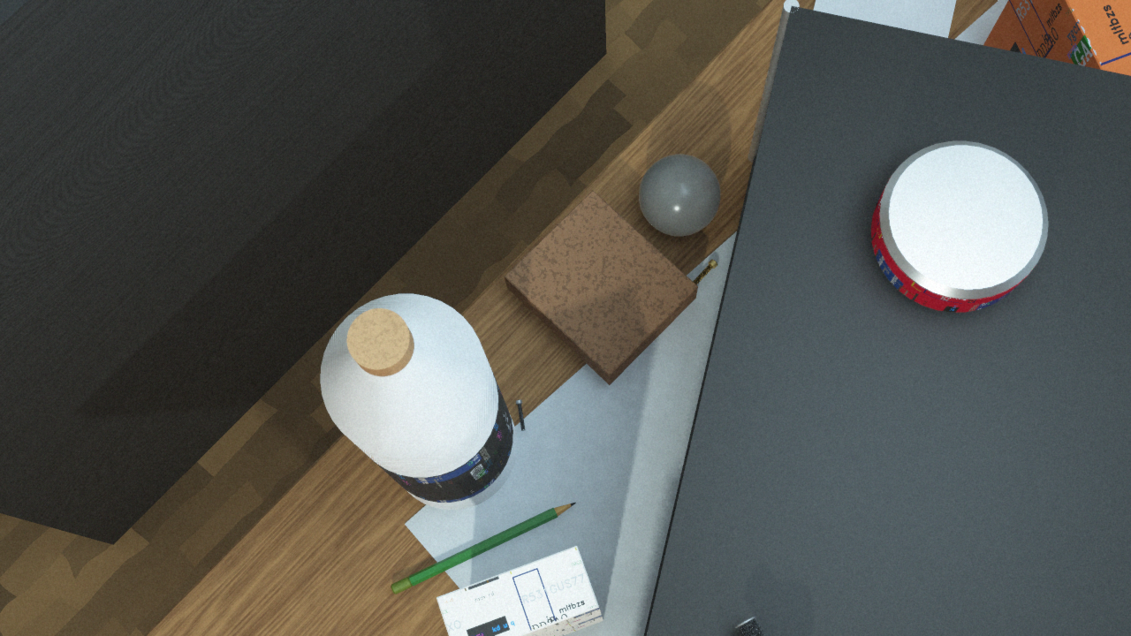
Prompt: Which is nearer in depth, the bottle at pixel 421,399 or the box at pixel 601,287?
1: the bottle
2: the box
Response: 1: the bottle

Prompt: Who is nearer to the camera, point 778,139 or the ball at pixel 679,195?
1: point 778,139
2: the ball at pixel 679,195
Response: 1: point 778,139

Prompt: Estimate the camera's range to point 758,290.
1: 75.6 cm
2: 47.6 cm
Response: 1: 75.6 cm

